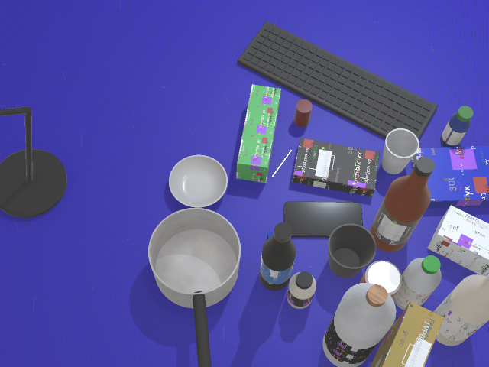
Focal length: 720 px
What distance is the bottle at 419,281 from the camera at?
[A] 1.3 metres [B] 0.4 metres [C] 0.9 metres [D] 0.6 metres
A
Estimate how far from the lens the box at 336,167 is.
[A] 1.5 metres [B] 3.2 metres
A
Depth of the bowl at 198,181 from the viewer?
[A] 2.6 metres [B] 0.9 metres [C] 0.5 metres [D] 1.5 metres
D
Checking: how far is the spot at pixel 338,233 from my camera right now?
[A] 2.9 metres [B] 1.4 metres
B
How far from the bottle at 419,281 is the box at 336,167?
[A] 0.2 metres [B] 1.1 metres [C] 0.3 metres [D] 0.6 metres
C
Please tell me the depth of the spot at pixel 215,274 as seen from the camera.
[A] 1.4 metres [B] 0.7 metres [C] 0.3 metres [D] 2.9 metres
A
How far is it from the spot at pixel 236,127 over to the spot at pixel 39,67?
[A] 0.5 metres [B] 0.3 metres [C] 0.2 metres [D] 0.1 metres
A
